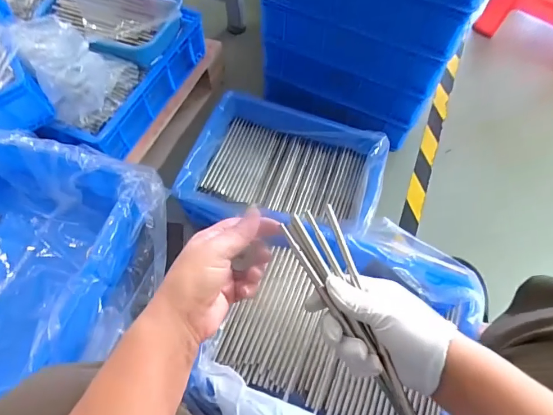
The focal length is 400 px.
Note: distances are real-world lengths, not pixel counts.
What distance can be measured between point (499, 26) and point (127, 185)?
125.6 centimetres

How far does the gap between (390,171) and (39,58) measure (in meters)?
0.799

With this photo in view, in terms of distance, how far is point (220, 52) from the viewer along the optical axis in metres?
1.047

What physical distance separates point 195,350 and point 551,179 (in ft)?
5.305

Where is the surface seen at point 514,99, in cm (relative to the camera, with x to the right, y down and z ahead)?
(83.8, -38.1, 140.1)

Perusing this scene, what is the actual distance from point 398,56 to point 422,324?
0.625 meters

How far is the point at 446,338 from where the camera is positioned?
0.322m

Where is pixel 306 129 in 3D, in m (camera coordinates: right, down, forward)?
(0.076, -0.196, 1.001)

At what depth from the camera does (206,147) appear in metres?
0.929

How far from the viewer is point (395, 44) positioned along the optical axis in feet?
2.569

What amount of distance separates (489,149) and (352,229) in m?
0.987

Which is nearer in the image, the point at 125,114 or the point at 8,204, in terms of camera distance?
the point at 8,204

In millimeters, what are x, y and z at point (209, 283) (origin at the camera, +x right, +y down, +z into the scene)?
(-54, 62, 322)

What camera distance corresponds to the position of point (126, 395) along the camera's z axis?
28.2 centimetres

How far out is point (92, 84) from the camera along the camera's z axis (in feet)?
2.448

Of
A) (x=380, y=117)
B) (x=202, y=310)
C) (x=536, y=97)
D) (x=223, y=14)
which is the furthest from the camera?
(x=536, y=97)

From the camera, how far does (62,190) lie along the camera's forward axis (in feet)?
2.258

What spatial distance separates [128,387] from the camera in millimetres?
284

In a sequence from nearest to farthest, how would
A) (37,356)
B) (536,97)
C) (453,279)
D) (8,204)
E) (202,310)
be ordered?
(202,310) → (37,356) → (453,279) → (8,204) → (536,97)

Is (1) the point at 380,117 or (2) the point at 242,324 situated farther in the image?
(1) the point at 380,117

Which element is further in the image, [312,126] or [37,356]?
[312,126]

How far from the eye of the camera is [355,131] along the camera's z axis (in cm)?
94.4

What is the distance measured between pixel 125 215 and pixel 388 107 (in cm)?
62.8
